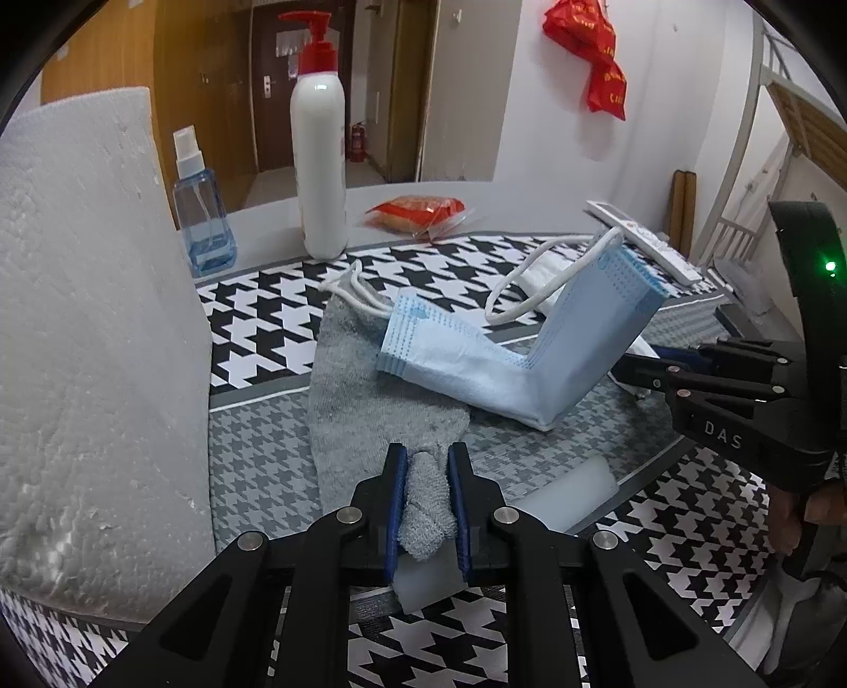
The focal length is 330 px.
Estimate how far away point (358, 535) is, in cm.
7.3
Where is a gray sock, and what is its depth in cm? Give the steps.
Pixel: (371, 392)
Endpoints: (308, 419), (462, 439)
Size in pixels = √((462 − 308)² + (439 − 419)²) = 155 px
True size ≈ 6.9 cm
Depth = focal length × true size / size in pixels = 330 × 6.9 / 155 = 14.7 cm
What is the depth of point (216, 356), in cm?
16.9
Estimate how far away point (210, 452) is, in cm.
13.1
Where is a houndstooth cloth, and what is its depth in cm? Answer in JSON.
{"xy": [265, 318], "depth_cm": 19.3}
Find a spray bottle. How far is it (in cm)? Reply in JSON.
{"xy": [201, 212], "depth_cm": 19.0}
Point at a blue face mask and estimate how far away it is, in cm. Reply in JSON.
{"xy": [508, 360], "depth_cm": 15.8}
